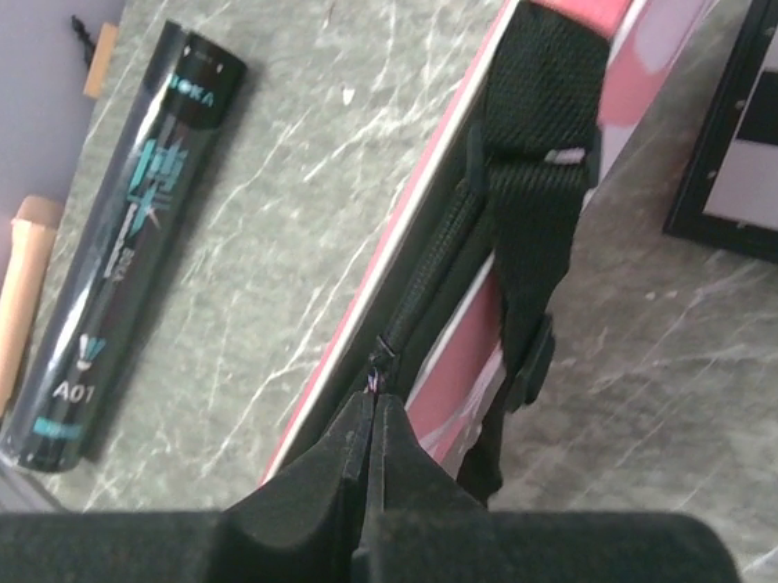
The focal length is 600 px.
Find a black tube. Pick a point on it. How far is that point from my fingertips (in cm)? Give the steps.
Where the fingertips would meet: pixel (375, 405), depth ≈ 14.9 cm
Black tube: pixel (194, 75), depth ≈ 45.2 cm
Forward = object depth − fingertip depth = 45.2 − 14.9 = 30.3 cm
Right of the fingertips ≈ -14.9 cm
Down from the fingertips ≈ -21.1 cm
Straight-line distance = √(forward² + right² + down²) = √(30.3² + (-14.9)² + (-21.1)²) = 39.8 cm
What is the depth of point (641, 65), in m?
0.136
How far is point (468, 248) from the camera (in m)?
0.142
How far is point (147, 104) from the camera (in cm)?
45.9
